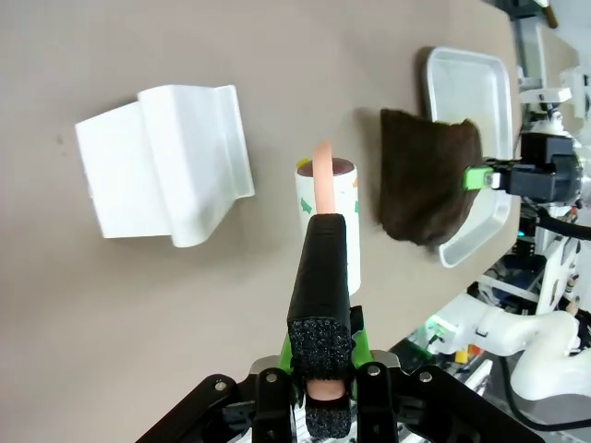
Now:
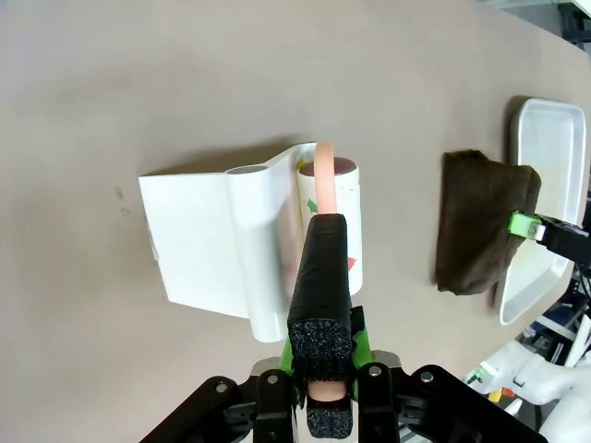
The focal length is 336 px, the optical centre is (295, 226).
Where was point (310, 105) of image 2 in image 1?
[220, 57]
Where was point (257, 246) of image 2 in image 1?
[167, 149]
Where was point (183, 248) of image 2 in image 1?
[112, 178]
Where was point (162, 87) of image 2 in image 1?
[95, 49]
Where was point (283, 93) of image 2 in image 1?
[195, 48]
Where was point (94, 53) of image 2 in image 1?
[41, 27]
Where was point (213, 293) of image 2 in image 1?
[140, 215]
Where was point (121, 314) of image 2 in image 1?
[63, 256]
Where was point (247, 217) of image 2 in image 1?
[158, 124]
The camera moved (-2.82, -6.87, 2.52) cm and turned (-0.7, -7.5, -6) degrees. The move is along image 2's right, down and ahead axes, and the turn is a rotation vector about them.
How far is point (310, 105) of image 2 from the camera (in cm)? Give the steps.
Match in image 1: (220, 57)
Lens distortion: too large to triangulate
Depth by eye ≈ 26.2 cm
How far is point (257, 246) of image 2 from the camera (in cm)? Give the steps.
Match in image 1: (167, 149)
Lens distortion: too large to triangulate
Depth by eye ≈ 18.0 cm
